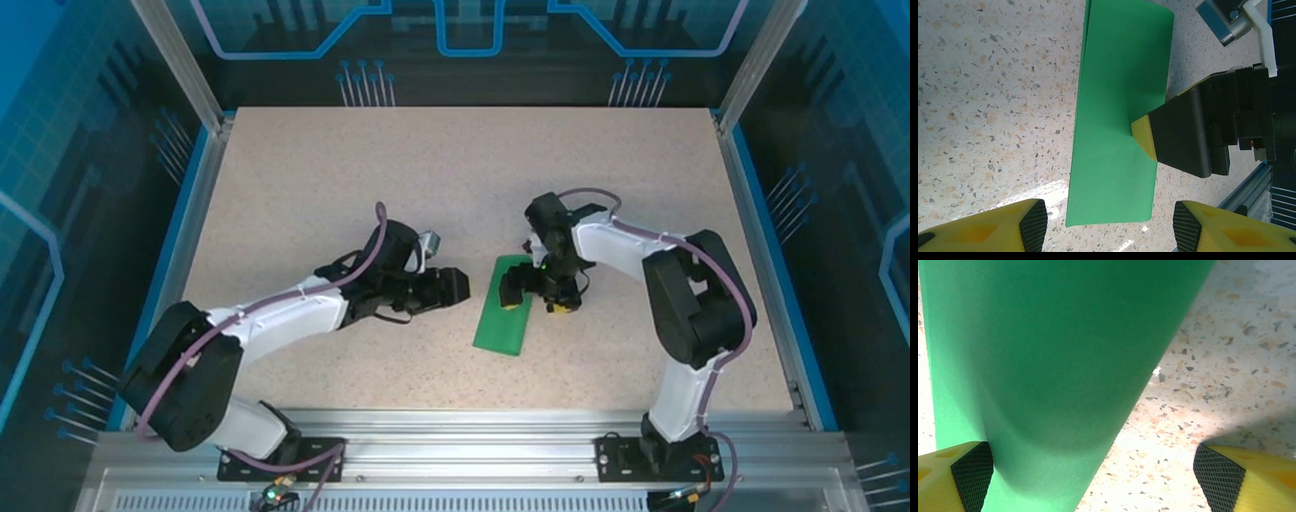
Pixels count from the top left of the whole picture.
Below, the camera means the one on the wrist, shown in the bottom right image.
My fingers reach the paper at pixel x=1052, y=330 once I move 1 centimeter to the left, 5 centimeters up and 1 centimeter forward.
